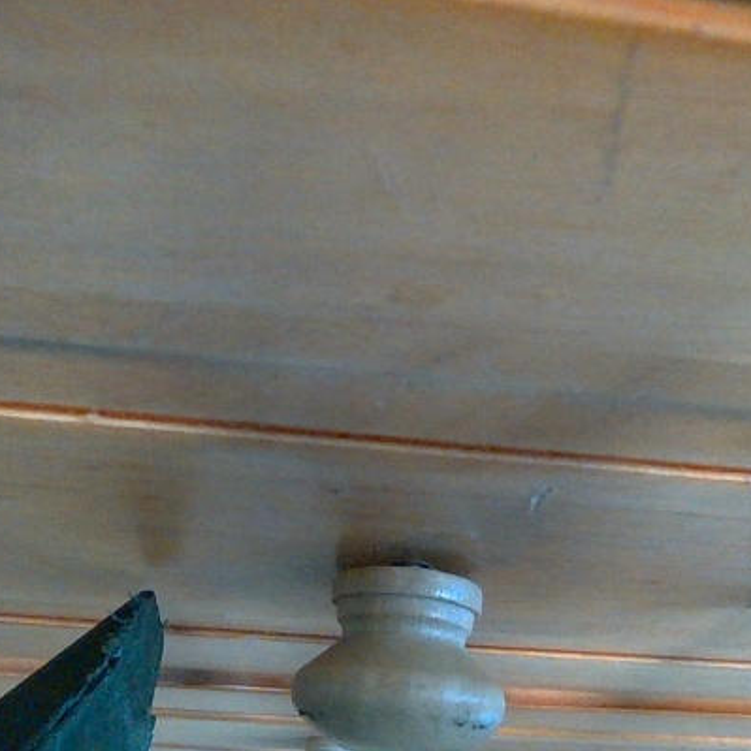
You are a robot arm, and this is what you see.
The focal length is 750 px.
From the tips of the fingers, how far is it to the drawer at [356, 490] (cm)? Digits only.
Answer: 3.3
